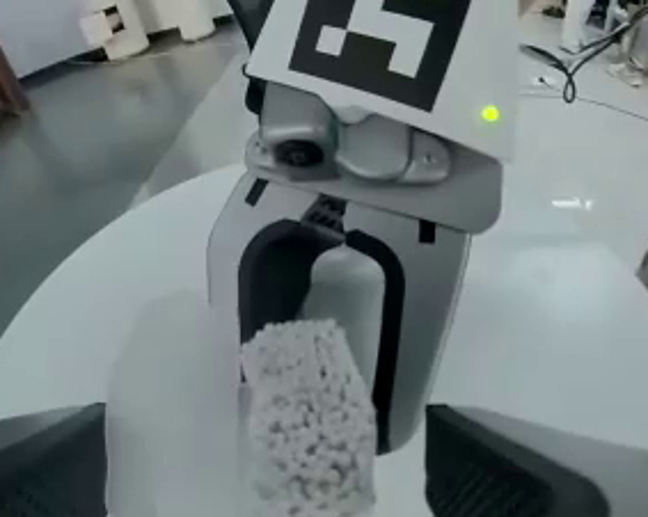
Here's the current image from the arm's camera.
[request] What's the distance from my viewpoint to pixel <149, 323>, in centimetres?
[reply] Around 22.6 cm
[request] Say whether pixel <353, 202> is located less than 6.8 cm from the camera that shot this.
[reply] No
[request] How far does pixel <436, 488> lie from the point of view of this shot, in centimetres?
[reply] Around 6.2 cm
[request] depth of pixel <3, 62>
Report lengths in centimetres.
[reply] Around 173.3 cm
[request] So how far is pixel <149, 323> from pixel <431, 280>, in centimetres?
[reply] Around 19.3 cm
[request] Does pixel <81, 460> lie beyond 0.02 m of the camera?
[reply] Yes
